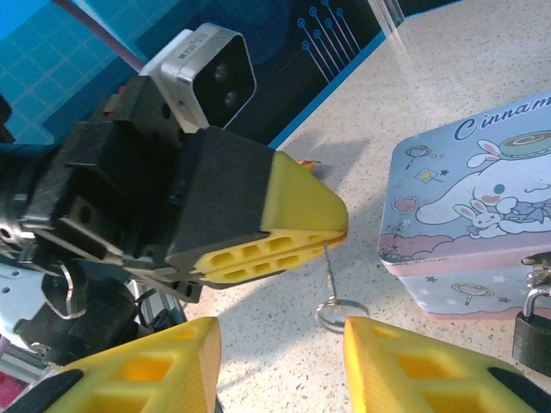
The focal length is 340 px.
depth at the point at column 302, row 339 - 0.303 meters
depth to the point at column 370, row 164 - 0.424 meters
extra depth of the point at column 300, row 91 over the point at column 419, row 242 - 0.532 meters
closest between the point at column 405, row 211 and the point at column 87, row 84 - The point at column 405, row 211
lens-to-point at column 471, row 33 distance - 0.494 meters
